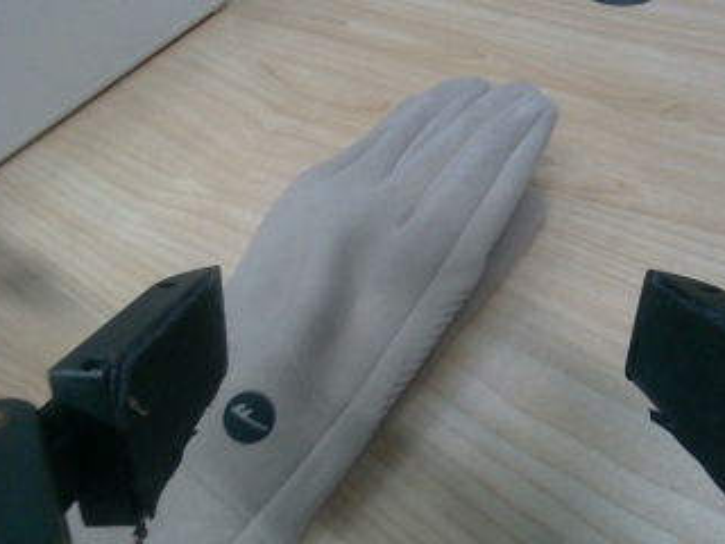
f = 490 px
Prompt: Between point (202, 459) and point (517, 289), which is further from where the shot was taken?
Response: point (517, 289)

Prompt: I'd like to know which is nearer the camera: point (98, 388) or point (701, 121).
Response: point (98, 388)

Prompt: What's the camera's distance to point (710, 91), in inches? Roughly is fine. Leave out the unit.
Response: 9

